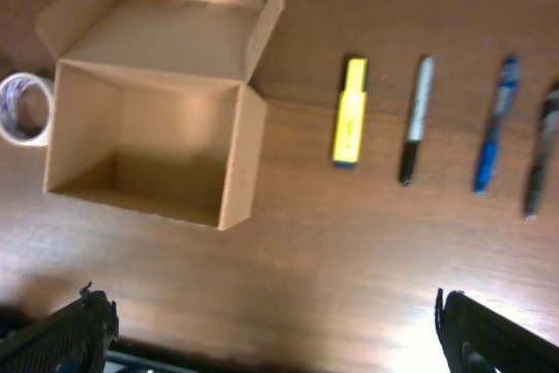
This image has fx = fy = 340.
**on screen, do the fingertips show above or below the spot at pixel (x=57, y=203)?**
below

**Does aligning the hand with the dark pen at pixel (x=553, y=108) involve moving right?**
yes

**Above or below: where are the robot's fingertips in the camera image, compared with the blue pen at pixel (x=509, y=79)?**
below

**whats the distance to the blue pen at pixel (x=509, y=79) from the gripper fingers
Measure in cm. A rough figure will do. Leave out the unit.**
37

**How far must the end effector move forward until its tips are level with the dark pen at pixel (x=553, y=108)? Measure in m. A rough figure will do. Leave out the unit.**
0.27

